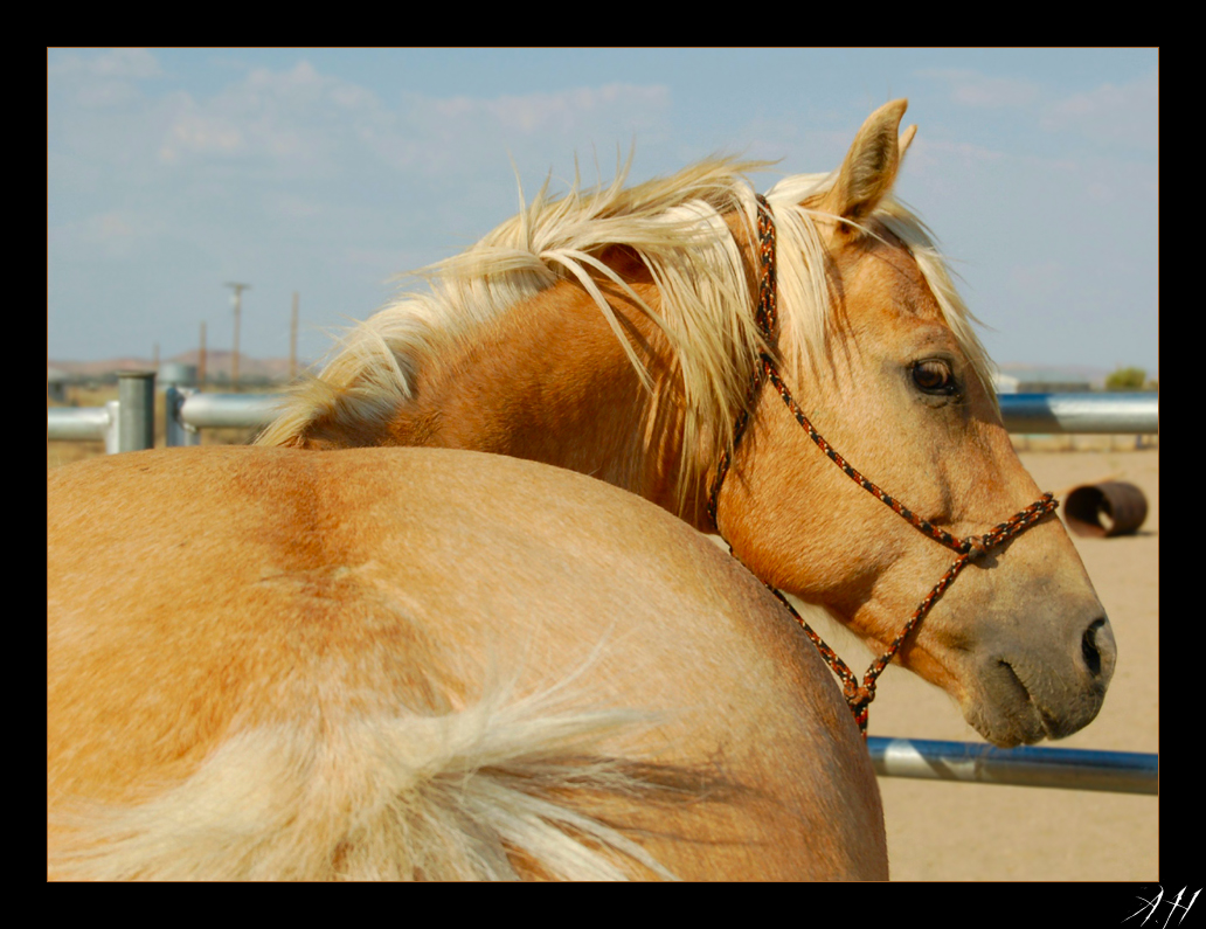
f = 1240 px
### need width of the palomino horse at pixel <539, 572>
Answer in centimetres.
Roughly 67.9cm.

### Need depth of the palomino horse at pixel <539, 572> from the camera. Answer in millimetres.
1247mm or so.

